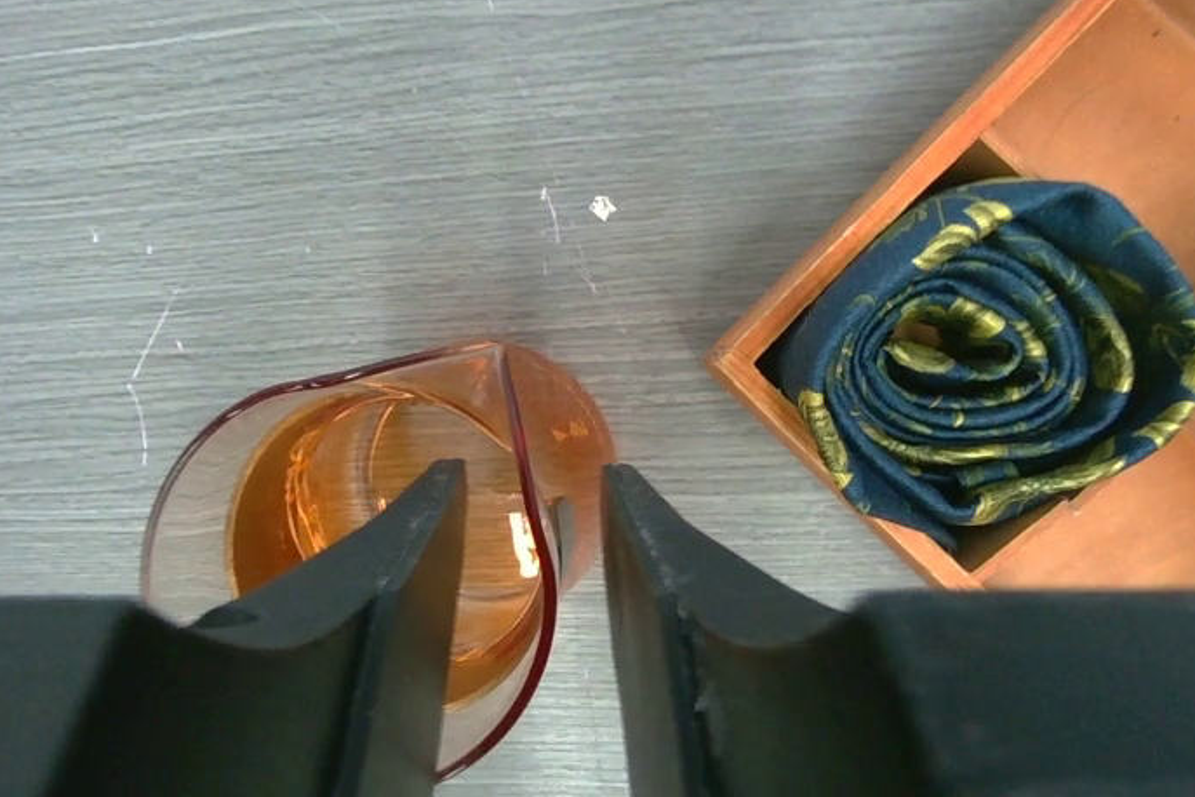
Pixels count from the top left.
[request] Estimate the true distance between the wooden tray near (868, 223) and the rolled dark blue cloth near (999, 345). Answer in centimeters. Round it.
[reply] 5 cm
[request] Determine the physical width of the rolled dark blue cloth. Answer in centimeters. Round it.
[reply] 9 cm
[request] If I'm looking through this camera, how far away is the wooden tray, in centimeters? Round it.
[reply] 19 cm
